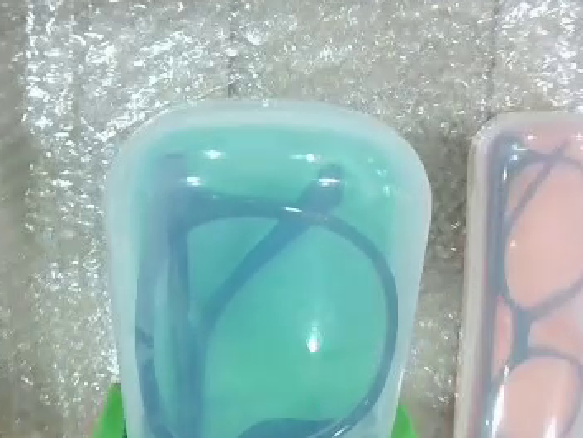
What's the distance to the bubble wrap at (4,194) from the camera position? Round it. Say it as you would aloud.
twenty-three centimetres
What's the distance to the pink case at (547,311) from the camera position? Round it. Say it as you would aloud.
twenty-one centimetres
What's the distance to the mint-green case at (258,361) from the camera position? Round it. Say it as you would aloud.
eleven centimetres
What's the distance to the spot at (552,394) from the camera position? Round it. Say it as you would aloud.
twenty-one centimetres
What's the distance to the spot at (170,228) from the camera position? Round it. Say it as you would aloud.
ten centimetres
What's the distance to the spot at (99,311) from the camera position? Round it. Say it as you would aloud.
twenty-four centimetres
i need the depth for the spot at (506,141)
Round it. Say it as you would aloud.
twenty centimetres
Checking: how far is the spot at (311,280) from my camera right now? Round it. Say it as you would aloud.
ten centimetres
